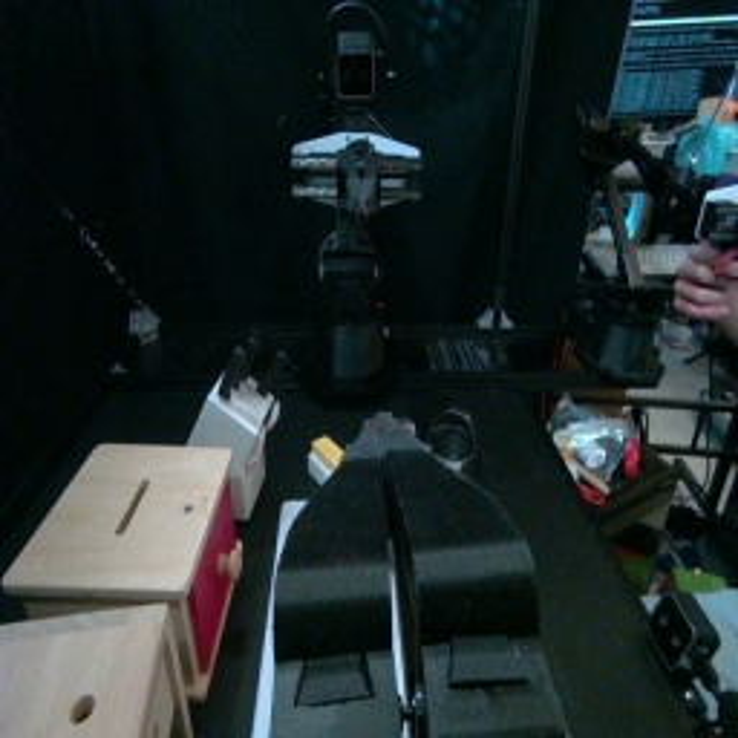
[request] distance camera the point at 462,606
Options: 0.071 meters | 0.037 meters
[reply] 0.071 meters
